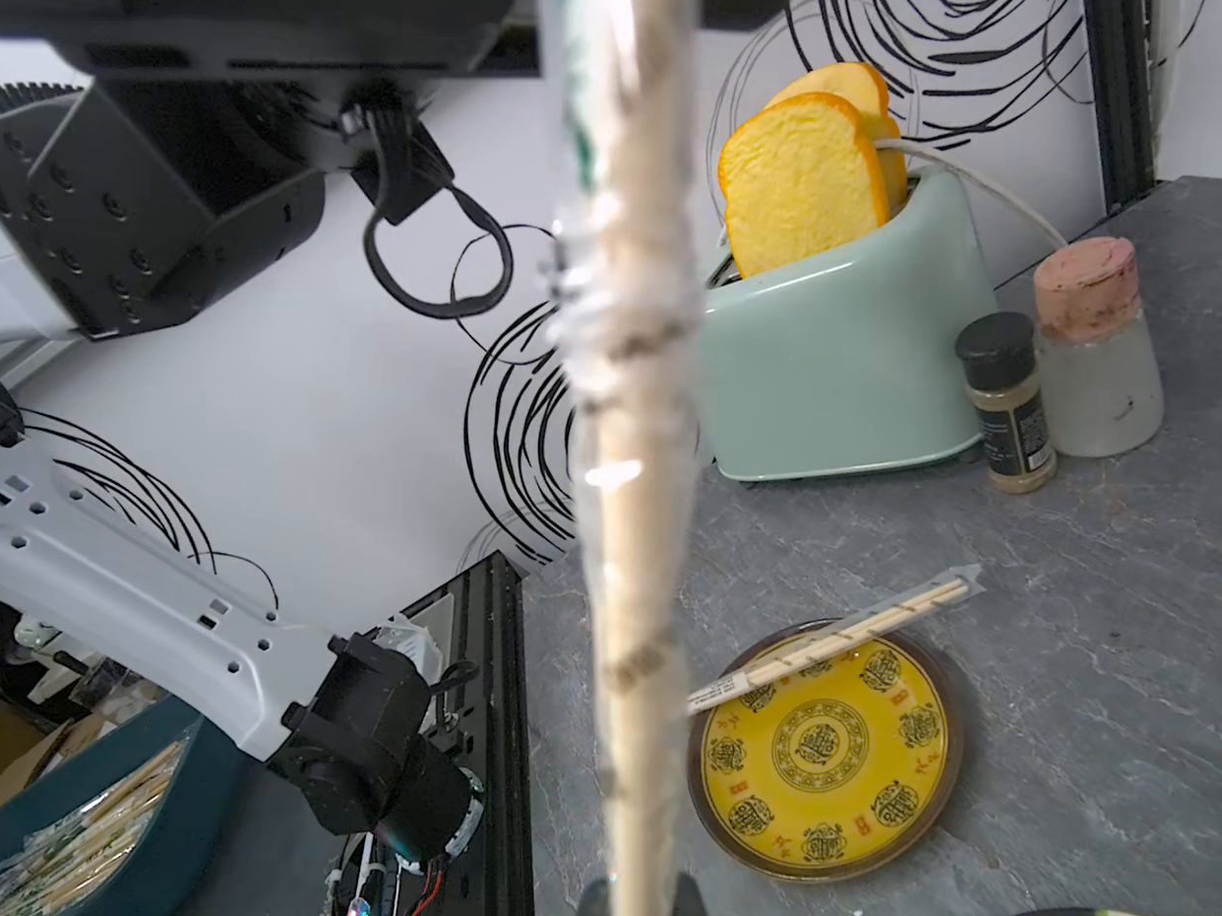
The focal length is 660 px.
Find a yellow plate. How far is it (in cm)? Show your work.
Pixel: (823, 760)
Endpoints: (704, 825), (958, 718)
Size in pixels = √((958 - 704)² + (825 - 718)²) = 276 px
True size ≈ 14.2 cm
Distance from the camera = focal length · true size / size in pixels = 660 · 14.2 / 276 = 34.0 cm
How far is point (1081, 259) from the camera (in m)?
0.38
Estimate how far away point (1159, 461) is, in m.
0.39
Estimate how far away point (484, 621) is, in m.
0.63
